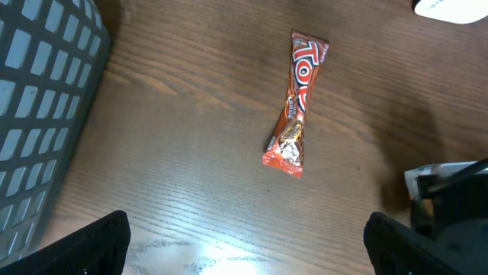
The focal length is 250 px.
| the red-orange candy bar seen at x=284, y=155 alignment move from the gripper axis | 5 cm to the right / 8 cm down |
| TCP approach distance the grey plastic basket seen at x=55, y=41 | 15 cm |
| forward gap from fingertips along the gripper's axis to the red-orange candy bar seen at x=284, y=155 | 19 cm |
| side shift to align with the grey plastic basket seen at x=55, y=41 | 16 cm to the left |
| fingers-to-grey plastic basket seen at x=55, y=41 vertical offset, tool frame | 5 cm up |
